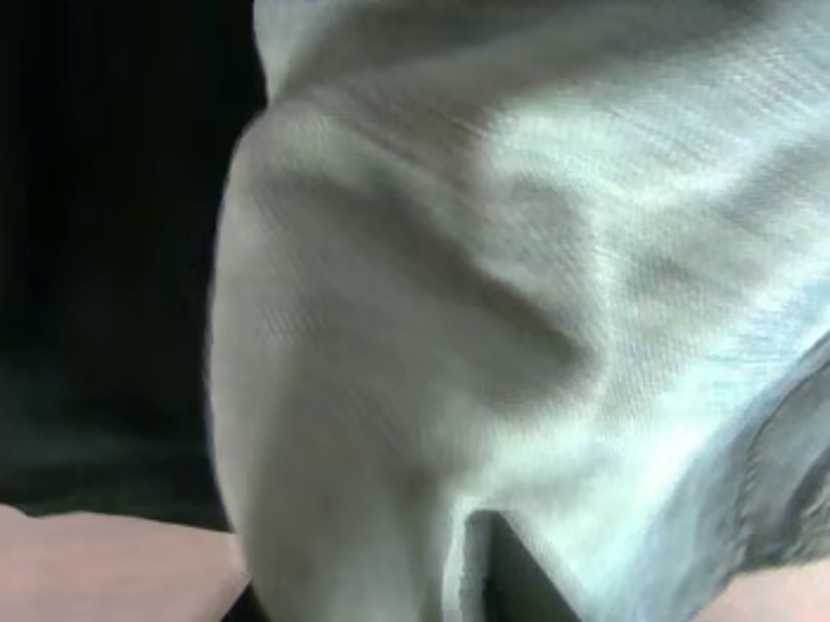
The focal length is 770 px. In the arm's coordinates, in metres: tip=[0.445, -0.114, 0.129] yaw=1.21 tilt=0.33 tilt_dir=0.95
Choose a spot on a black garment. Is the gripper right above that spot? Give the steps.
Black garment: at (98, 160)
Going straight down, the gripper lands at: (244, 154)
Error right in the picture ~ -0.035 m
Error up in the picture ~ 0.008 m
Picture right, in the arm's axes = (cos(yaw), sin(yaw)) = (cos(1.21), sin(1.21)) = (0.353, 0.936)
Picture up, in the arm's axes = (-sin(yaw), cos(yaw)) = (-0.936, 0.353)
Move = error right * picture right + error up * picture up = -0.035 * (0.353, 0.936) + 0.008 * (-0.936, 0.353) = (-0.020, -0.030) m
Goal = tip + move = (0.445, -0.114) + (-0.020, -0.030) = (0.425, -0.144) m
Length of the move = sqrt((-0.020)**2 + (-0.030)**2) = 0.036 m
Lined up (within 0.02 m)? 0.036 >= 0.02, so no
